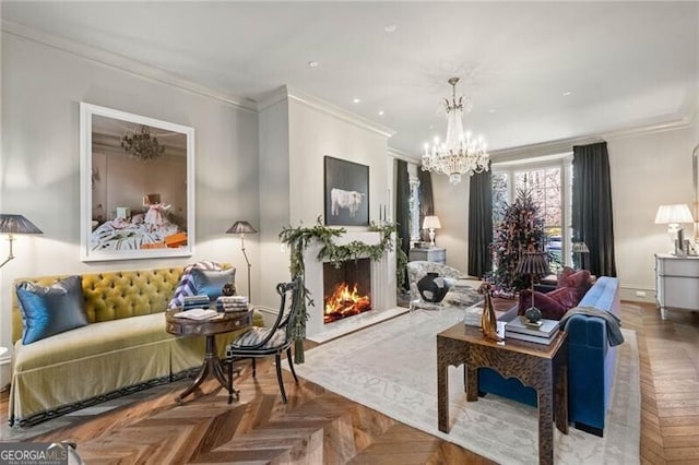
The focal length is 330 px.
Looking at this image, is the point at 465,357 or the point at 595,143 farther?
the point at 595,143

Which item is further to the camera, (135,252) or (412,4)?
(135,252)

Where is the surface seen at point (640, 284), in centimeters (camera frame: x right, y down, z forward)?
(531, 95, 607)

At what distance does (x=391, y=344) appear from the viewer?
158 inches

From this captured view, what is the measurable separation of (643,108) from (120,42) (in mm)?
6944

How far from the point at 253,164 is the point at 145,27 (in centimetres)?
202

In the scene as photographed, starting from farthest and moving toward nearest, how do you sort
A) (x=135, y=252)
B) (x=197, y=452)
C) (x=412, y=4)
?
(x=135, y=252)
(x=412, y=4)
(x=197, y=452)

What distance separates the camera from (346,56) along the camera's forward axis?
351 centimetres

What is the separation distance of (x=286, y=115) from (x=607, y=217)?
6095 mm

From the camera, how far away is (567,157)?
705 cm

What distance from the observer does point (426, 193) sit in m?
8.41

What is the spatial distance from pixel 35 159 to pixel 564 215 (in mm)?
8467

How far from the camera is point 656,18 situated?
2898mm

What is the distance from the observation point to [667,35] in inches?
124

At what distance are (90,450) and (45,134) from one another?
2776 millimetres

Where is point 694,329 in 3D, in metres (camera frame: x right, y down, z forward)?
(4.59, 1.29, 4.43)

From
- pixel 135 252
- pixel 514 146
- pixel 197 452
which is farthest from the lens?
pixel 514 146

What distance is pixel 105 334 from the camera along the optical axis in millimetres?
2814

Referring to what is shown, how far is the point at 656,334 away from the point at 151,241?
6.34 m

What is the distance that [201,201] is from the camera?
14.0 ft

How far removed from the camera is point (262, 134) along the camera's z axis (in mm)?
4781

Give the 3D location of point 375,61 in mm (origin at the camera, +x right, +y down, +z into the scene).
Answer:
(279, -1855, 3611)
